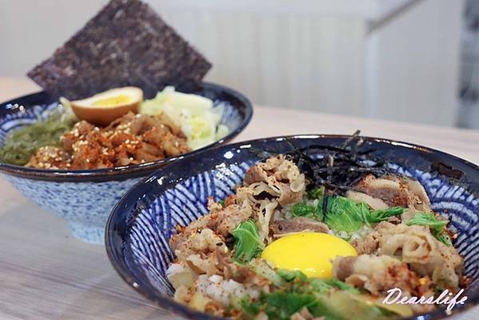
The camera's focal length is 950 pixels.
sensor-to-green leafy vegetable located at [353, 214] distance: 18.5 inches
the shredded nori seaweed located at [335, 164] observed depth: 19.6 inches
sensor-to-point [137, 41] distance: 26.1 inches
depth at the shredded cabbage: 23.9 inches
